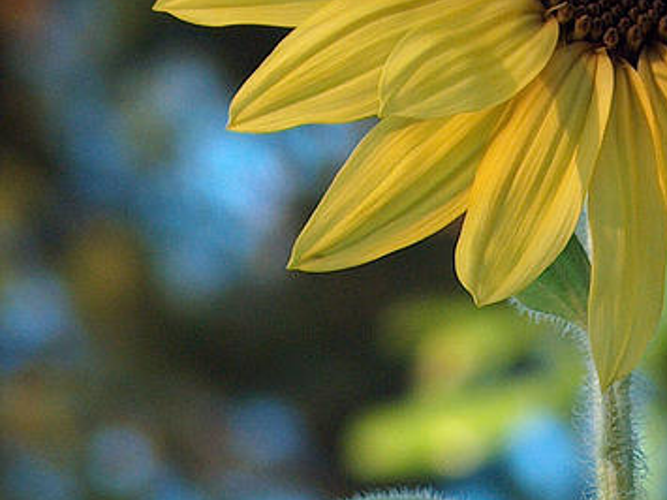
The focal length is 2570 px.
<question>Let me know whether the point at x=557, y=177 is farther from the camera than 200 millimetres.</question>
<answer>Yep</answer>
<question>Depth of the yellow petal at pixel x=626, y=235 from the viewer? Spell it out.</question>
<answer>Two hundred ninety-nine millimetres</answer>
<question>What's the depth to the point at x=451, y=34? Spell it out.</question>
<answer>Three hundred one millimetres</answer>
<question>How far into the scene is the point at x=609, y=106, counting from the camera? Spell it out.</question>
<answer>Three hundred six millimetres</answer>
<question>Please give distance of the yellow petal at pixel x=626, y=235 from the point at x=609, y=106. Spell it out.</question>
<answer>Seventeen millimetres</answer>
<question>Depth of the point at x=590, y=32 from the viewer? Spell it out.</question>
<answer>Three hundred sixteen millimetres</answer>
